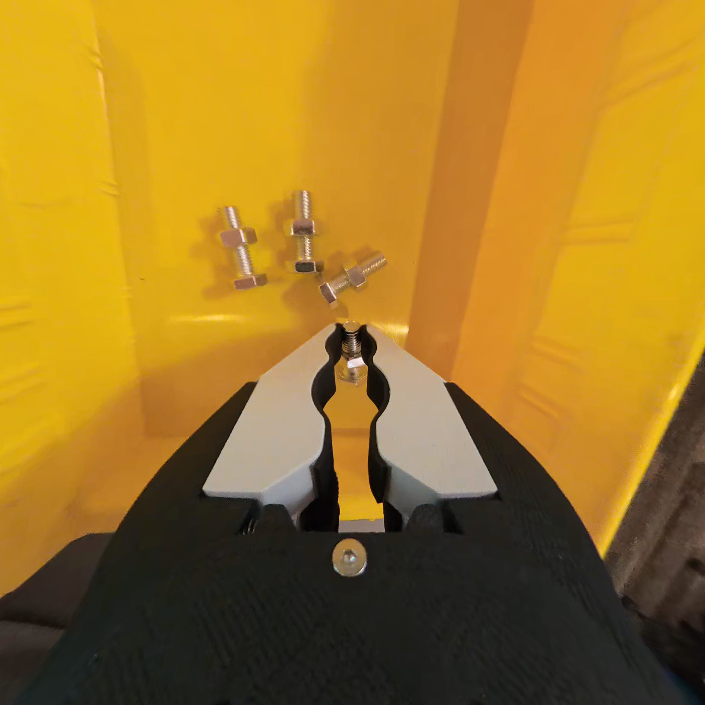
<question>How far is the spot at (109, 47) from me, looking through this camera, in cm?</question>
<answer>Approximately 11.9 cm</answer>
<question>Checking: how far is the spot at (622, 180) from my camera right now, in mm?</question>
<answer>Approximately 100 mm</answer>
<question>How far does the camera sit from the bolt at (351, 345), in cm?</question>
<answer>Approximately 14.1 cm</answer>
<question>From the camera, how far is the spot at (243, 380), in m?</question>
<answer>Approximately 0.170 m</answer>
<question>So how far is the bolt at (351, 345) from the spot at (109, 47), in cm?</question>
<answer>Approximately 15.6 cm</answer>
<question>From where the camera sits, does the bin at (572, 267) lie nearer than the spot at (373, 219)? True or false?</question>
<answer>True</answer>
